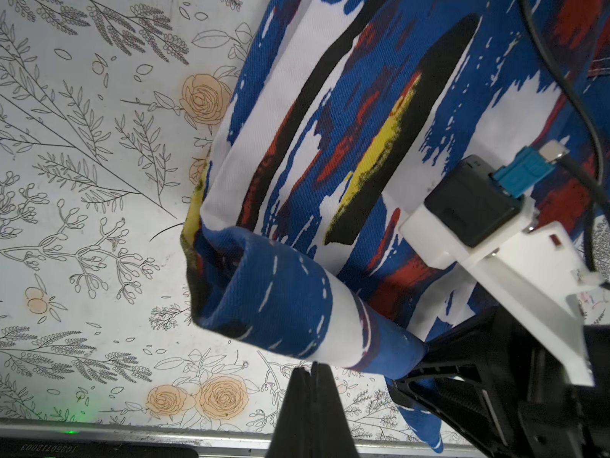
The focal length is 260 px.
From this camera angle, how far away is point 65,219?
15.8cm

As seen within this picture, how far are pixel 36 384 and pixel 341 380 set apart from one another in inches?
8.67

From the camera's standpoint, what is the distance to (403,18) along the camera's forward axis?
14.7 cm

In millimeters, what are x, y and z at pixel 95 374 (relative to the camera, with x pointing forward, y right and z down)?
(183, -148, 97)

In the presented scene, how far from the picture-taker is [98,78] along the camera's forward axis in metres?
0.145

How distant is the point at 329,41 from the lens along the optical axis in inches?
5.66

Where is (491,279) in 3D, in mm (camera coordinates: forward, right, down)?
(115, 84, 21)

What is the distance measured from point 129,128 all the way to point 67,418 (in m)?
0.199

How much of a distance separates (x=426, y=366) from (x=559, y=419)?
0.204 ft

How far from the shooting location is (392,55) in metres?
0.151

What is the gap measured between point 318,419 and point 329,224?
120 millimetres

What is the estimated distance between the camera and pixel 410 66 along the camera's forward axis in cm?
15.4

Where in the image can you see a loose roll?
(284, 302)

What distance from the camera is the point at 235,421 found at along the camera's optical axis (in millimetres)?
211

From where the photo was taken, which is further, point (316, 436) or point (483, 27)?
point (483, 27)

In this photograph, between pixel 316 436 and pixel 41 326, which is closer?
pixel 316 436

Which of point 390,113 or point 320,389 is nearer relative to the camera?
point 320,389

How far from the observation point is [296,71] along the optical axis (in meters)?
0.145
